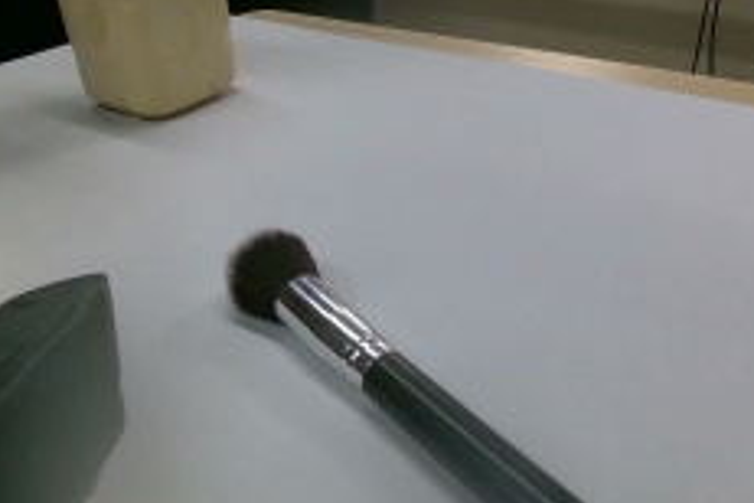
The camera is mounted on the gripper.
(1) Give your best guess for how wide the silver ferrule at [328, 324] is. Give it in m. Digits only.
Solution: 0.017
